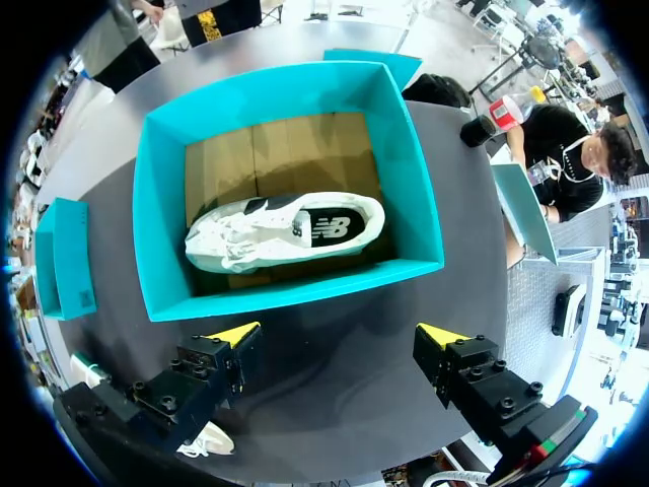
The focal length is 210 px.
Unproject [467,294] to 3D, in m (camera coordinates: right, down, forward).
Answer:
(0.276, 0.097, 0.390)

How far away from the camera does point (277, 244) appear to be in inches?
9.35

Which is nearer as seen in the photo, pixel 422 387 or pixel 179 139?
pixel 179 139

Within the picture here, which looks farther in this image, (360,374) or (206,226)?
(360,374)

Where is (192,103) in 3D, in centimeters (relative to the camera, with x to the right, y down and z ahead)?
(-21.6, -21.4, 20.2)

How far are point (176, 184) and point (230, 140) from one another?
0.12 m

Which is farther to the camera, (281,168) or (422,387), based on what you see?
(422,387)

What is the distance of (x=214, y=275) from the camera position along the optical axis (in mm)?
317

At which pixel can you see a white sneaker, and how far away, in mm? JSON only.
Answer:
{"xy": [285, 231], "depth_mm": 239}

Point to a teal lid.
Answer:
(64, 259)

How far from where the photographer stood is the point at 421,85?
33.82 inches

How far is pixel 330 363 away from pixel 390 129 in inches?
15.88

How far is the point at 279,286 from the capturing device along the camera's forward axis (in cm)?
27.9

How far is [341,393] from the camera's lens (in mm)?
353

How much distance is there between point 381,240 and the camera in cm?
35.5

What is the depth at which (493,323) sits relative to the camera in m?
0.41

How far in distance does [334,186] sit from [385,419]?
20.09 inches

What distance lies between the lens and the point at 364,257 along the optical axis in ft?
1.16

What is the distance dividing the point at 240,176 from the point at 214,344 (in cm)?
32.3
